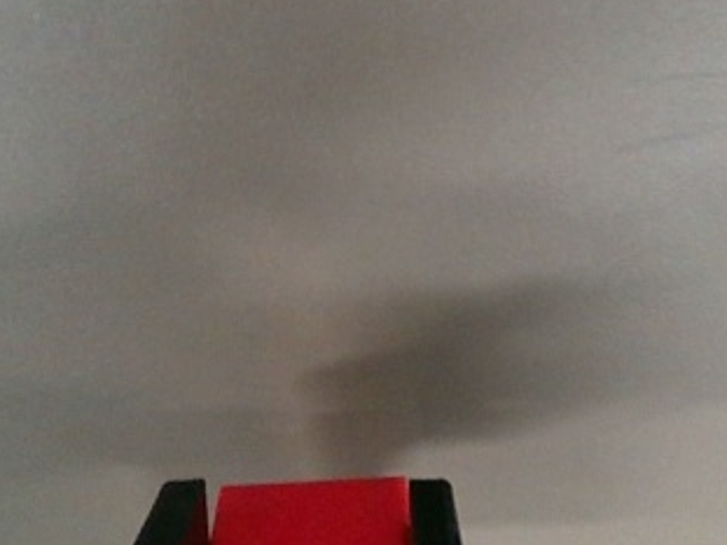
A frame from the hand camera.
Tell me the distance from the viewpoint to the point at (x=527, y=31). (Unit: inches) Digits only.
5.4
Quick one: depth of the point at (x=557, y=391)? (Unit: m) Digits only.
0.180
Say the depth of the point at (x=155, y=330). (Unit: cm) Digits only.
17.3
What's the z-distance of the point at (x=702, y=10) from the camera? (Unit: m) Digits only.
0.134
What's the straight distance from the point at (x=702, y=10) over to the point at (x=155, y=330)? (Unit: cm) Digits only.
11.1
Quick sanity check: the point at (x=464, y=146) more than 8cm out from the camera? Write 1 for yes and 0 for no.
1
